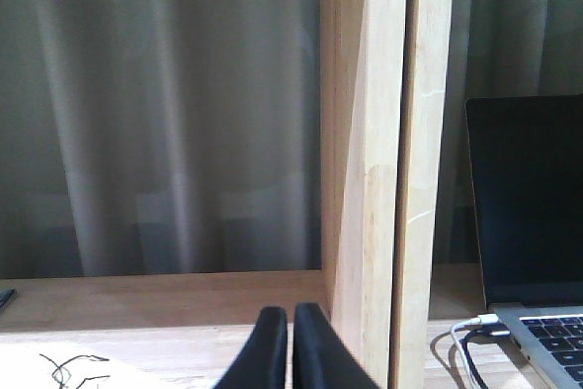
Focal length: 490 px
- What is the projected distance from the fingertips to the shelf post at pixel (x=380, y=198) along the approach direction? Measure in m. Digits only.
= 0.144
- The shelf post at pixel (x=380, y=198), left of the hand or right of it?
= right
